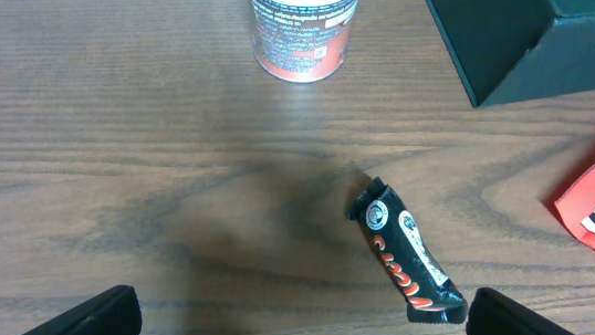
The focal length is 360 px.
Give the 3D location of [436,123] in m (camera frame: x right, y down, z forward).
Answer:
(0.094, -0.030, 0.242)

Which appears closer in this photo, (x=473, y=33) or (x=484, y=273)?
(x=484, y=273)

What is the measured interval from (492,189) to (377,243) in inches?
3.61

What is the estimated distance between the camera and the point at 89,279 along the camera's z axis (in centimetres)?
19.3

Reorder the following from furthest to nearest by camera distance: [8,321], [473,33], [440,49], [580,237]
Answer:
[440,49]
[473,33]
[580,237]
[8,321]

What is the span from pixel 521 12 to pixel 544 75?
48 mm

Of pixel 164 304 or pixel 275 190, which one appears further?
pixel 275 190

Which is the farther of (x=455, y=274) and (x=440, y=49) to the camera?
(x=440, y=49)

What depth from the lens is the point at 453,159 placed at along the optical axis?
23.2 centimetres

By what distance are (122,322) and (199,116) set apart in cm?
16.6

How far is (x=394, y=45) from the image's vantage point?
0.877 feet

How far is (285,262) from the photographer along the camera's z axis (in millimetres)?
201

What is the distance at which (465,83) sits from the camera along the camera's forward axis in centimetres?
25.4

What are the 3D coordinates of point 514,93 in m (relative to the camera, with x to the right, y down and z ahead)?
(0.145, -0.049, 0.238)

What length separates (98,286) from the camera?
192 mm

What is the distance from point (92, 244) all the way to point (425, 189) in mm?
198

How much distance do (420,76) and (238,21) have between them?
0.139 m

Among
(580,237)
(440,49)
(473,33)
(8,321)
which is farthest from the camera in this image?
(440,49)

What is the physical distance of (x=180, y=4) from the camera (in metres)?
0.274

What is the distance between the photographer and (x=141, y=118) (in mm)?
234

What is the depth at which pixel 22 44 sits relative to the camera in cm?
25.3

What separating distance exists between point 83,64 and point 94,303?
22.1 cm

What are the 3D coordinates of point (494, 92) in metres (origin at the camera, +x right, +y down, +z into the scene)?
(0.128, -0.048, 0.231)
